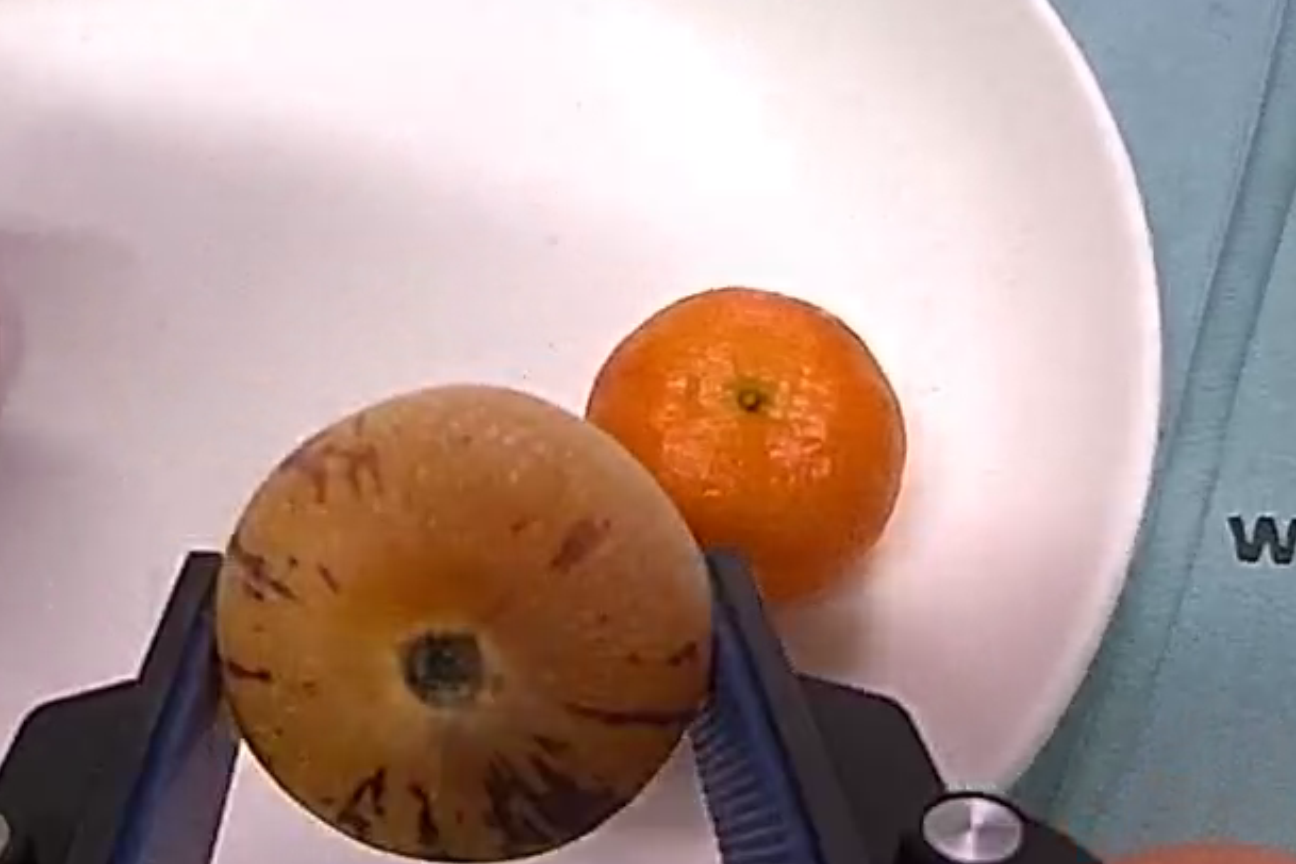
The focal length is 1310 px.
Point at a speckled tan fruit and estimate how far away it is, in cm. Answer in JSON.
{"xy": [460, 590], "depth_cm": 9.5}
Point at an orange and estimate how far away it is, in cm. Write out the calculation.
Position in the image: (756, 407)
Edge pixels: (665, 312), (872, 543)
Size in pixels = √((872 - 665)² + (543 - 312)²) = 310 px
True size ≈ 4.2 cm
Distance = focal length · true size / size in pixels = 1310 · 4.2 / 310 = 17.7 cm
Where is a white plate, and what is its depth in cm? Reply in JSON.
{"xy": [305, 71], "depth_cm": 24.6}
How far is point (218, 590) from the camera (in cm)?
10.9
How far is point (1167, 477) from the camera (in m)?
0.190
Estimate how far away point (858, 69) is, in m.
0.225
